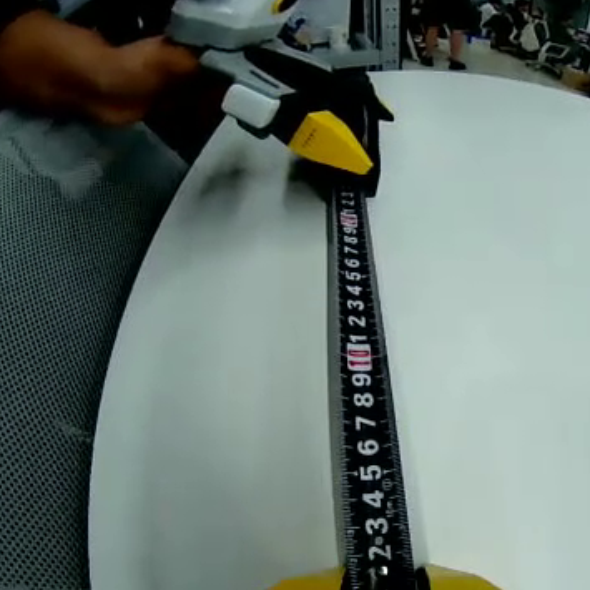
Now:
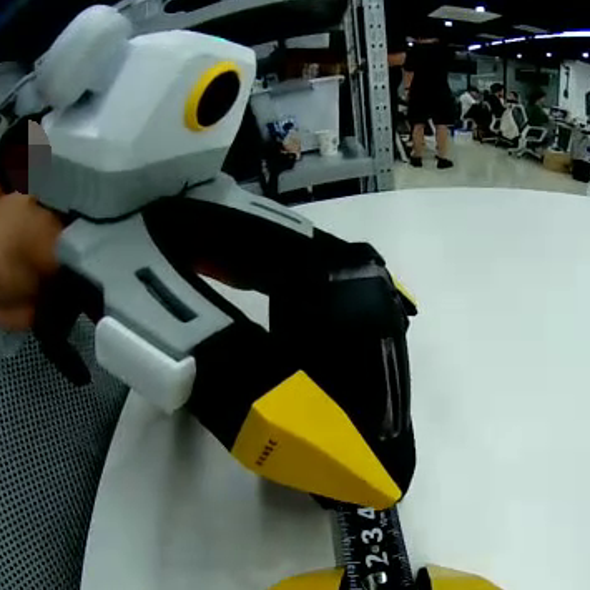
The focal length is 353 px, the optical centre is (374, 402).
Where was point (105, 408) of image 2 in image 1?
[163, 192]
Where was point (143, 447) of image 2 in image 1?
[200, 198]
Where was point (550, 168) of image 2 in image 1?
[568, 84]
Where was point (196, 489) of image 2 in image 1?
[243, 205]
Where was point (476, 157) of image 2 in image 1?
[490, 63]
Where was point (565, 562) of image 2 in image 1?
[484, 234]
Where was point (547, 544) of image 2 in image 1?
[471, 224]
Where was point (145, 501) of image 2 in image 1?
[202, 219]
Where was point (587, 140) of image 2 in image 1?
out of view
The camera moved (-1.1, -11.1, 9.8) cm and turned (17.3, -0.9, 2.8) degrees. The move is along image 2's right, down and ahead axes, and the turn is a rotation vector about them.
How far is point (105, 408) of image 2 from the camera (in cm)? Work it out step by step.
In image 1: (163, 192)
Lens distortion: too large to triangulate
Depth ≈ 19.9 cm
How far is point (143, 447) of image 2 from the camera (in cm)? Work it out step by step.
In image 1: (200, 198)
Lens distortion: too large to triangulate
Depth ≈ 17.3 cm
